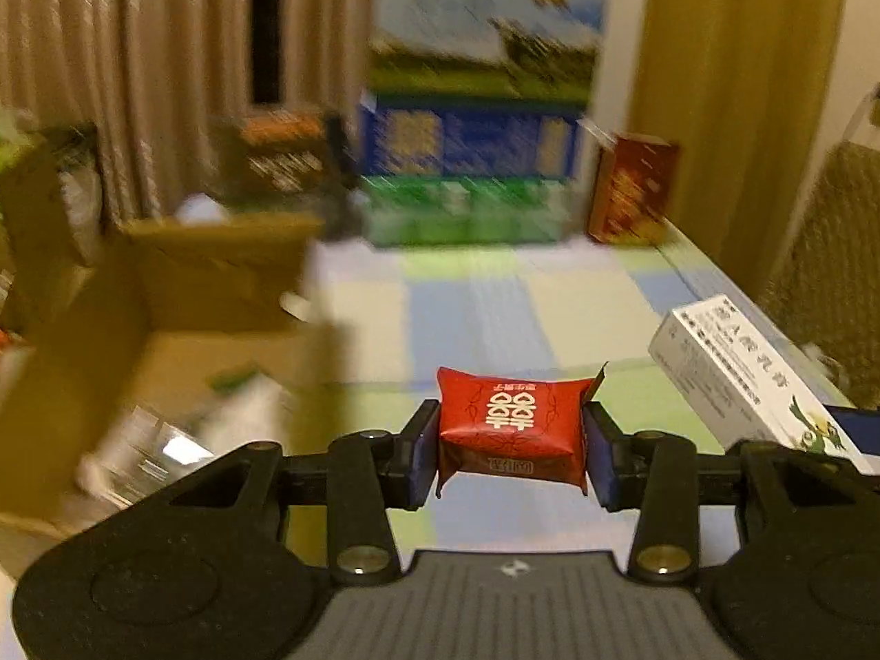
**Question:** For my lab report, what is the width of the small red box at pixel (633, 189)? Reply in plain English.
**Answer:** Maybe 107 mm.

**Question:** Which is closest to the camera between the small red wrapped packet and the open cardboard box at pixel (145, 345)? Reply in plain English.
**Answer:** The small red wrapped packet is closest.

**Question:** I'm trying to figure out if the wicker chair or the small red box at pixel (633, 189) is closer to the camera. Which? Reply in plain English.
**Answer:** The small red box is closest.

**Question:** Report the depth value at the curtains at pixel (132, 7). Reply in plain English.
**Answer:** It's roughly 1045 mm from the lens.

